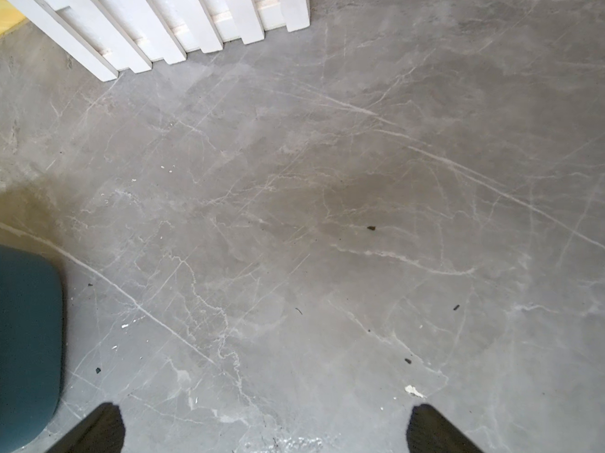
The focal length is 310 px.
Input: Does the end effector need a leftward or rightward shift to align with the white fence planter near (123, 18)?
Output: Left
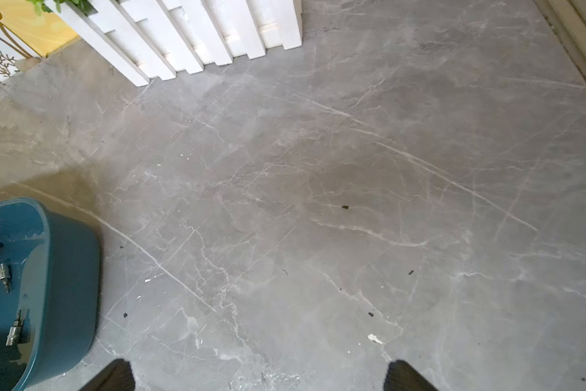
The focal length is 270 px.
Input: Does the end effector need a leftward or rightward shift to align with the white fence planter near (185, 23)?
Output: Left
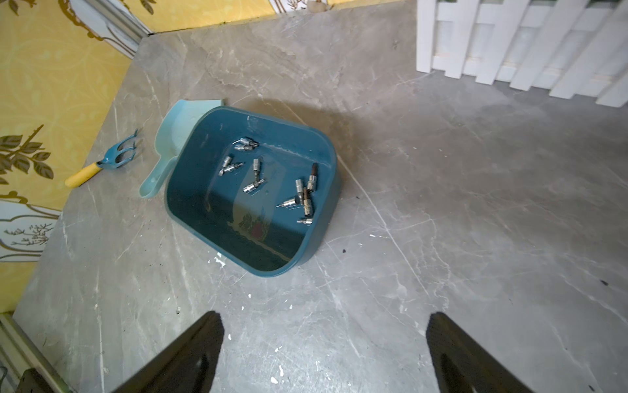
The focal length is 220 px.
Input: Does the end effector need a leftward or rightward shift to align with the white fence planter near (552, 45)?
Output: Right
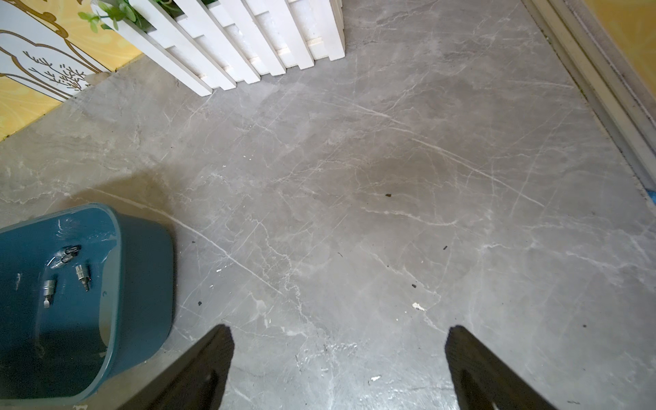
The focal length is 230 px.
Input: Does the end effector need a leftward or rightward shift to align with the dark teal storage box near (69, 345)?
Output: Left
